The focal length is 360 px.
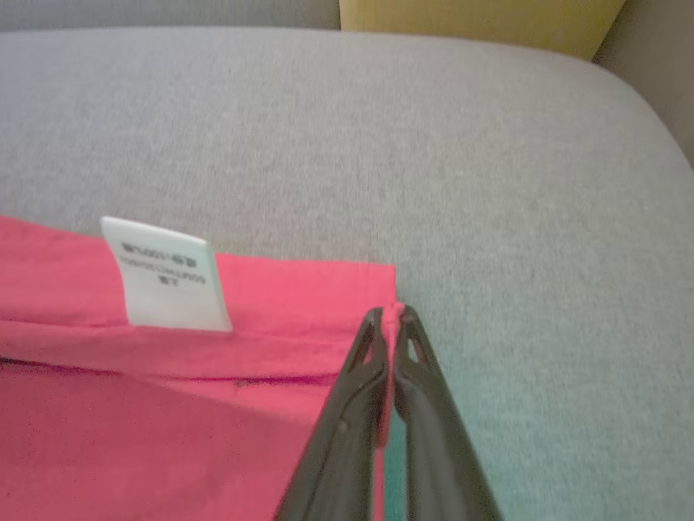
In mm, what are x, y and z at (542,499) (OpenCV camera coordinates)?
(80, 99, 130)

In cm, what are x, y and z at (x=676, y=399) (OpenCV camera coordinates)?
(16.1, 6.7, 14.9)

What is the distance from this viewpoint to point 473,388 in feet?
0.497

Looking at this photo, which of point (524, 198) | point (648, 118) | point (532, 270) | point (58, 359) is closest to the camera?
point (58, 359)

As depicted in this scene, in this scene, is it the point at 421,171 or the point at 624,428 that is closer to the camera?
the point at 624,428

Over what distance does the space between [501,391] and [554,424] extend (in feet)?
0.090

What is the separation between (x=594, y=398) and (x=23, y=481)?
0.780 feet

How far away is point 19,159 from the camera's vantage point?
219 mm

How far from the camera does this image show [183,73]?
0.871 feet

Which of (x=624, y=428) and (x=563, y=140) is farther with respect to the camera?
(x=563, y=140)

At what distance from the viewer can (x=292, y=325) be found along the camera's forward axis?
0.483 feet

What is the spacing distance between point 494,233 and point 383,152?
0.274ft

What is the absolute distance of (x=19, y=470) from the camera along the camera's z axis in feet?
0.443

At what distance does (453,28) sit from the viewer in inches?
15.13

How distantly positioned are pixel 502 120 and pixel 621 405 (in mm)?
192

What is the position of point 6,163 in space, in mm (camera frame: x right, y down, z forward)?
(-191, -54, 217)

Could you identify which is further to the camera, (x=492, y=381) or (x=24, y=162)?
(x=24, y=162)

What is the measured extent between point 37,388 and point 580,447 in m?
0.230

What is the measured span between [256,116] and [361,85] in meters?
0.077

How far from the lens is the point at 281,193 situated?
0.204 m

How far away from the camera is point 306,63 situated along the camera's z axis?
0.277 metres

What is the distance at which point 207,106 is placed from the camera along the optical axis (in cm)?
24.3

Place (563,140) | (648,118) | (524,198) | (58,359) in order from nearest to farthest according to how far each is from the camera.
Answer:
1. (58,359)
2. (524,198)
3. (563,140)
4. (648,118)
